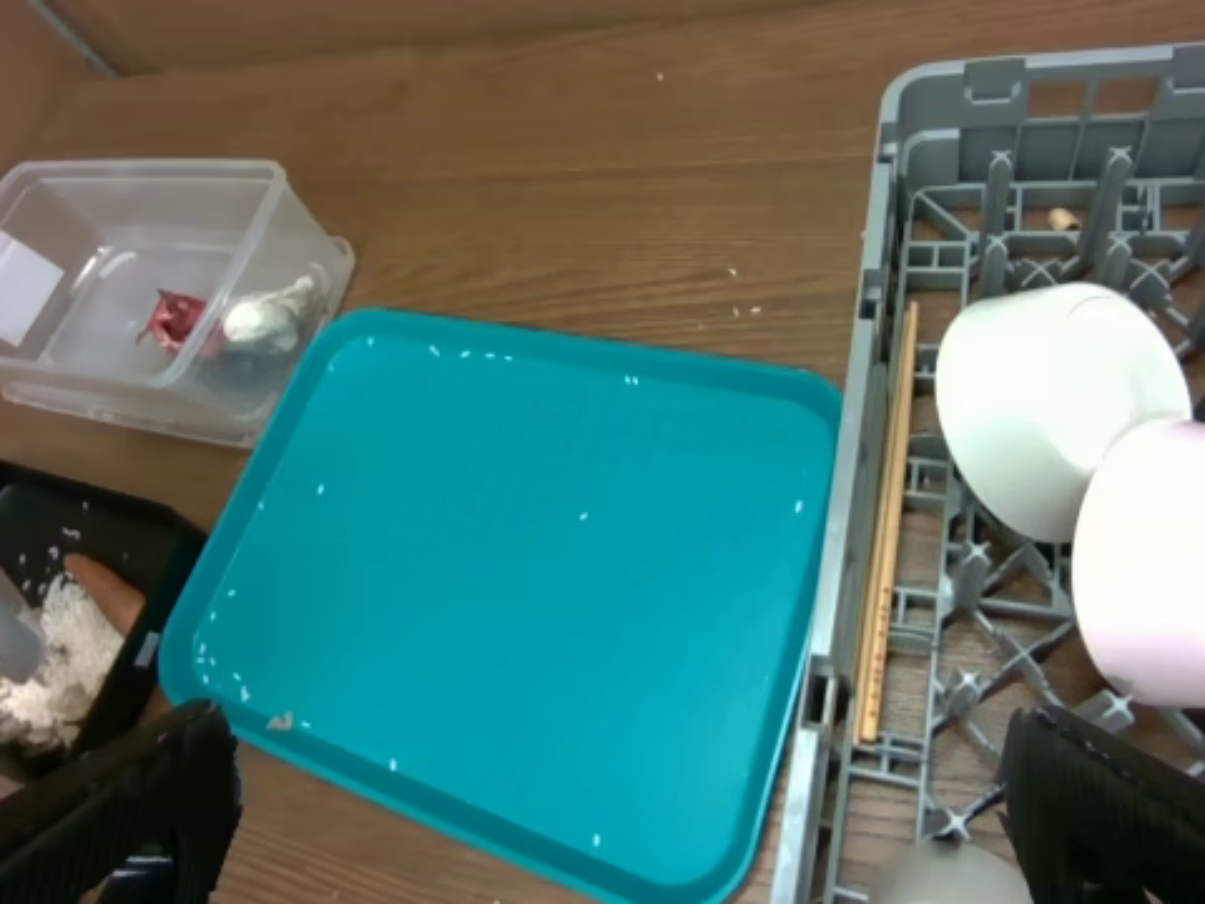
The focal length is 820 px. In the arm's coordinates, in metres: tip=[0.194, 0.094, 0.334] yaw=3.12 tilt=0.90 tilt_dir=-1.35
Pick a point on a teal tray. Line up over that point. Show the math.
Teal tray: pixel (490, 618)
Where the gripper would land: (808, 802)
Error right in the image ~ -0.186 m
Error up in the image ~ 0.104 m
Image right, in the arm's axes = (cos(yaw), sin(yaw)) = (cos(3.12), sin(3.12)) = (-1.000, 0.022)
Image up, in the arm's axes = (-sin(yaw), cos(yaw)) = (-0.022, -1.000)
Move = error right * image right + error up * image up = -0.186 * (-1.000, 0.022) + 0.104 * (-0.022, -1.000) = (0.184, -0.108) m
New position = tip + move = (0.194, 0.094) + (0.184, -0.108) = (0.378, -0.014) m
Length of the move = sqrt(0.184**2 + (-0.108)**2) = 0.213 m
Lined up before the move (within 0.02 m)? 0.213 >= 0.02, so no
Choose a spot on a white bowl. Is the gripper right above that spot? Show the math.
White bowl: pixel (1060, 375)
Where the gripper would land: (808, 802)
Error right in the image ~ 0.116 m
Error up in the image ~ 0.157 m
Image right, in the arm's axes = (cos(yaw), sin(yaw)) = (cos(3.12), sin(3.12)) = (-1.000, 0.022)
Image up, in the arm's axes = (-sin(yaw), cos(yaw)) = (-0.022, -1.000)
Move = error right * image right + error up * image up = 0.116 * (-1.000, 0.022) + 0.157 * (-0.022, -1.000) = (-0.119, -0.154) m
New position = tip + move = (0.194, 0.094) + (-0.119, -0.154) = (0.075, -0.060) m
Length of the move = sqrt((-0.119)**2 + (-0.154)**2) = 0.195 m
Lined up (within 0.02 m)? 0.195 >= 0.02, so no
